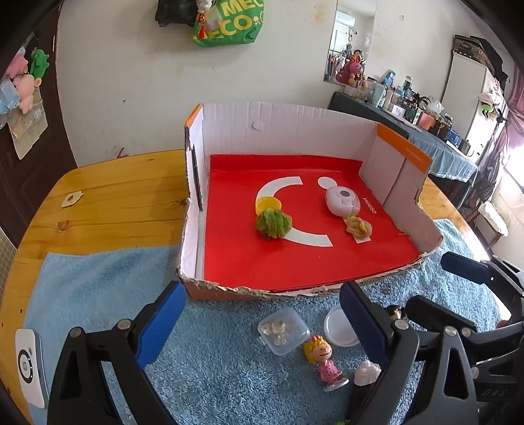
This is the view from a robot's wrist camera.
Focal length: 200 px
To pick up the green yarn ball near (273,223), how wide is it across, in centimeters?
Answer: 3.4
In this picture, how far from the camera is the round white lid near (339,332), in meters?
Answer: 0.149
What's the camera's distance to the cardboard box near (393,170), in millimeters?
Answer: 248
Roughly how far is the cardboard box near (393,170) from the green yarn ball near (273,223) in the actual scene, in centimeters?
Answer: 21.0
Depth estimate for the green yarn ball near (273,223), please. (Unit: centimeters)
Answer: 19.7
